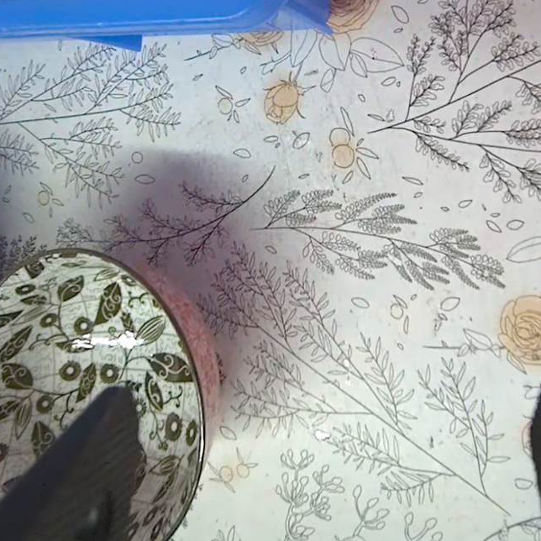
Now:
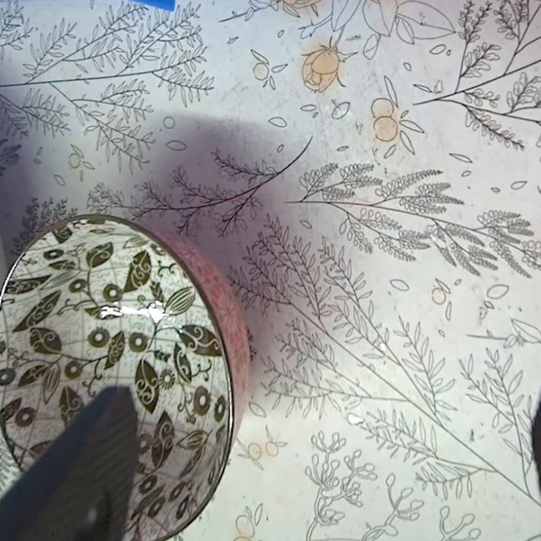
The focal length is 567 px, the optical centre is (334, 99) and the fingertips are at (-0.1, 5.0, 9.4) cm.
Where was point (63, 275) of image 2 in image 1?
[34, 310]
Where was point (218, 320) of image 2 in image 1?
[189, 345]
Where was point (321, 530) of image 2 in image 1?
out of view
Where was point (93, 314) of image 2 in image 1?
[64, 348]
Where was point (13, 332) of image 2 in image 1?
out of view
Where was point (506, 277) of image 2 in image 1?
[457, 290]
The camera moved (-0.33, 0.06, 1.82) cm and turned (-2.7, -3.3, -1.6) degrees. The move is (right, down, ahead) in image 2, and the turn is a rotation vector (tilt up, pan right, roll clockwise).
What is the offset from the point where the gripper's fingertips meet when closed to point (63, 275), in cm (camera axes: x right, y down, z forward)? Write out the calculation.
Same point in image 1: (34, 310)
Lens distortion: small
With the camera's turn undone = (34, 310) rotated by (2.7, 3.3, 1.6) degrees = (74, 267)
Shift in x = 74 - 63 = 11 px
Pixels from centre = 74 - 334 = -260 px
Depth = (focal length * move right - pixels from centre * move ahead) / shift = (567 * (-0.33) - (-260) * 1.82) / 11 = (-187.11 - (-473.2)) / 11 = 286.09 / 11 = 26.0 cm
Right of the camera ≈ -12.5 cm
Down from the camera ≈ 7.6 cm
From the fingertips = (right, down, depth) - fingertips = (-12.5, 7.6, 26.0) - (-0.1, 5.0, 9.4) = (-12.4, 2.6, 16.6) cm
Between the fingers? no
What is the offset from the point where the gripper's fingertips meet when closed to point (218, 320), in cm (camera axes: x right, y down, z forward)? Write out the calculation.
Same point in image 1: (189, 345)
Lens distortion: small, but non-square pixels can throw off triangulation
Estimated depth ≈ 20.3 cm
Right of the camera ≈ -4.2 cm
Down from the camera ≈ 7.4 cm
From the fingertips = (right, down, depth) - fingertips = (-4.2, 7.4, 20.3) - (-0.1, 5.0, 9.4) = (-4.1, 2.4, 10.9) cm
Between the fingers? no
